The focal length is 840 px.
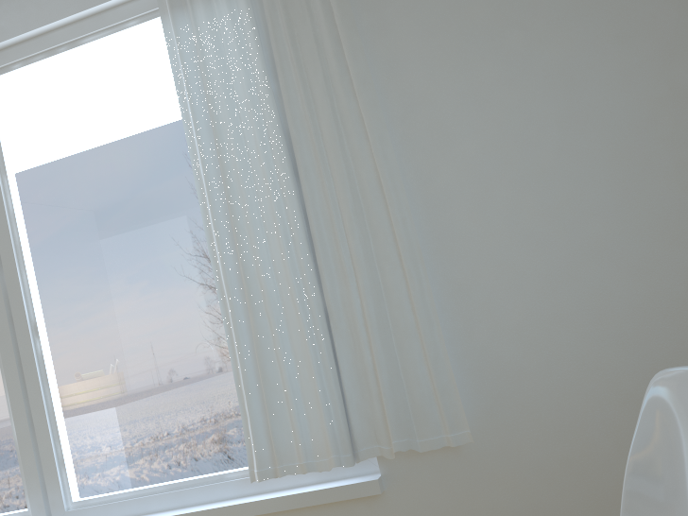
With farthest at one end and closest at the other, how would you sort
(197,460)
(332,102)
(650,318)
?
1. (197,460)
2. (332,102)
3. (650,318)

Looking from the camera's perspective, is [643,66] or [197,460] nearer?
[643,66]

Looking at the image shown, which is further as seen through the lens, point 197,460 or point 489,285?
point 197,460

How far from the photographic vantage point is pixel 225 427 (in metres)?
3.09

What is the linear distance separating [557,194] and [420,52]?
66 centimetres

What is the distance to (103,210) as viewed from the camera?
324 cm

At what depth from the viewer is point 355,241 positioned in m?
2.78

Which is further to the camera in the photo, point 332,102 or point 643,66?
point 332,102

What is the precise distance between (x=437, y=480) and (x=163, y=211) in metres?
1.41

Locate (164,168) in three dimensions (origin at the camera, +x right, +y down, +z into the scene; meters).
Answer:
(-0.69, -0.34, 3.17)

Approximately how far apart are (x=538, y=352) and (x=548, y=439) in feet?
0.91

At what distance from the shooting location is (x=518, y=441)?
273 cm

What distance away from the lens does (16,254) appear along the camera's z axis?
332cm

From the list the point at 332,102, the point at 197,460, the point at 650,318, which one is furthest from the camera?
the point at 197,460

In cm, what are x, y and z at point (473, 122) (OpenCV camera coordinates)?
(43, -45, 278)

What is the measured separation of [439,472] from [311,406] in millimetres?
476

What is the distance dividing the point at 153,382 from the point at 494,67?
1695mm

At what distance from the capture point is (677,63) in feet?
8.59

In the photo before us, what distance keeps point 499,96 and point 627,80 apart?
397mm

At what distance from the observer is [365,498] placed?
2860mm

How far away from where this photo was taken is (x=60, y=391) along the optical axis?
3277mm

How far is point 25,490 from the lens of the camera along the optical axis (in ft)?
10.8

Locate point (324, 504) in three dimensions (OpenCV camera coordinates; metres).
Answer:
(-0.07, 0.85, 2.90)
